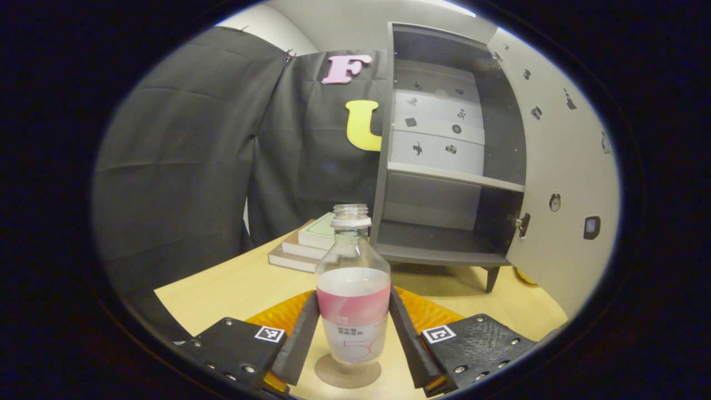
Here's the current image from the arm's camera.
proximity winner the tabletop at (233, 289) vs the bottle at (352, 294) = The bottle
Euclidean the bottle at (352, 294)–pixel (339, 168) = 82.7 centimeters
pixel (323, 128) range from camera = 87.4 centimeters
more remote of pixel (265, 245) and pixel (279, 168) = Pixel (279, 168)
